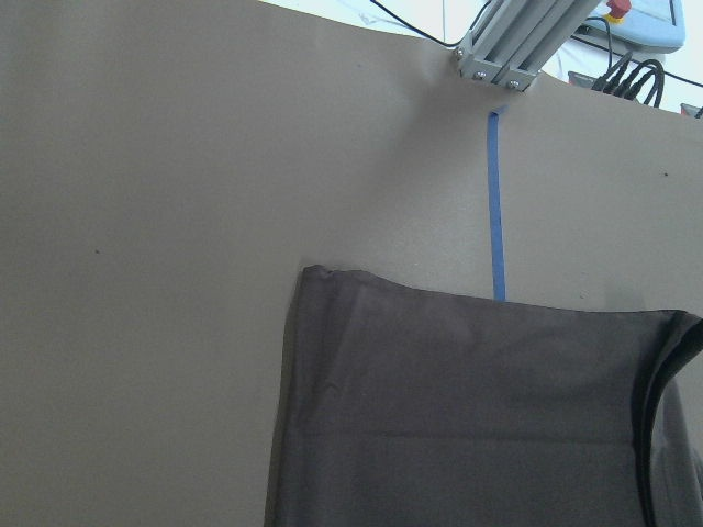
[INFO] the surface at 549,142 minus the surface at 517,414 depth: 98 millimetres
[INFO] measured depth of the surface at 316,429: 315 millimetres
[INFO] depth of the surface at 531,177: 436 millimetres
